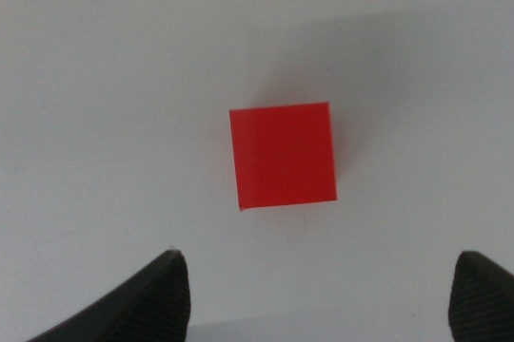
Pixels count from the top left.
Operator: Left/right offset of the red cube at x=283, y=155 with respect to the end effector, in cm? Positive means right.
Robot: -1.4
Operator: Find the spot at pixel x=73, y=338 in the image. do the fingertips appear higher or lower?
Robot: higher
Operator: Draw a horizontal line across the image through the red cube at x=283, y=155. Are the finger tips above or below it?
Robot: below
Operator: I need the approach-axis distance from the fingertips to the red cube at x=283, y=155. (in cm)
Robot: 10.1
